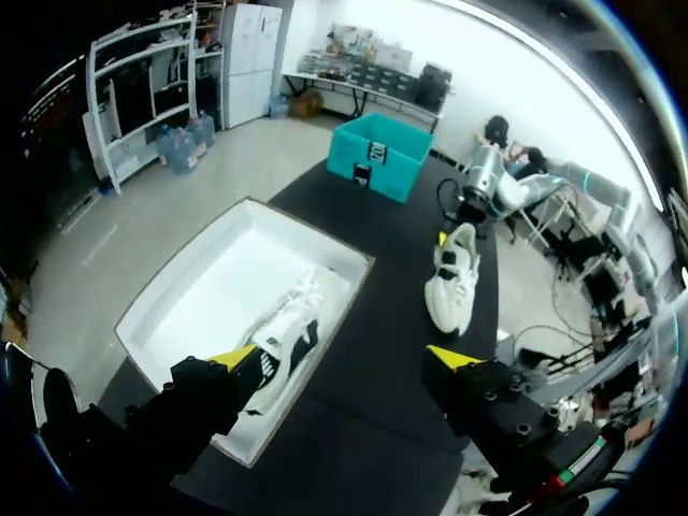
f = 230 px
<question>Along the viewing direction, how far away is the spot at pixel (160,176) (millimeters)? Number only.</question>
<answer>1610</answer>
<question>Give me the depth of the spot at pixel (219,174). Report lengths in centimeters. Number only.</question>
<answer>177.1</answer>
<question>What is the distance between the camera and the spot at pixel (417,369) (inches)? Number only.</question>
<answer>15.5</answer>
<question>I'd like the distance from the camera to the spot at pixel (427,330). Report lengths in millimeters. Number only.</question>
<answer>450</answer>
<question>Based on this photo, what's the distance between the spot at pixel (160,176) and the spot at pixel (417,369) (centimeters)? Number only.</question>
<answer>260.6</answer>
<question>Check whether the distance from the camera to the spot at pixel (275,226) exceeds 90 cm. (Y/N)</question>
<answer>N</answer>
